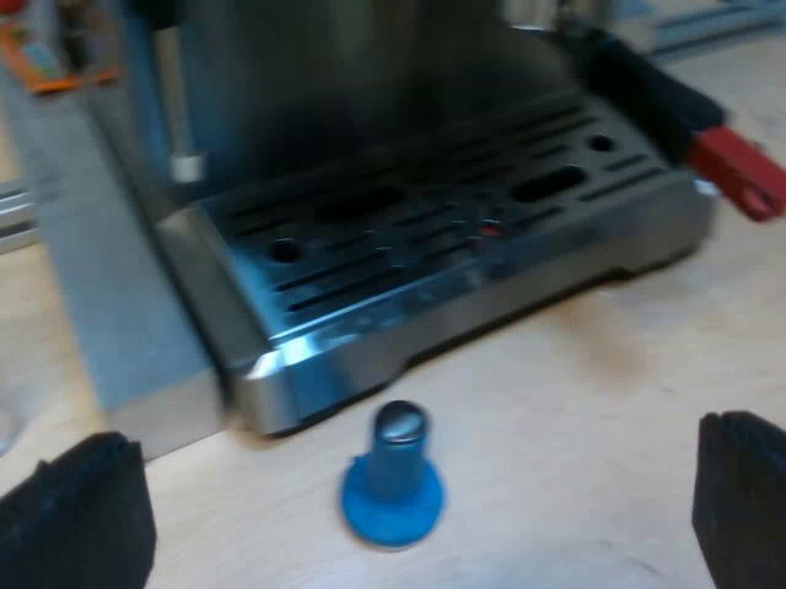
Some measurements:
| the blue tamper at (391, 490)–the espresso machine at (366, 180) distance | 19.4 centimetres |
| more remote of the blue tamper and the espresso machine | The espresso machine |
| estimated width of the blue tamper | 4.4 centimetres |
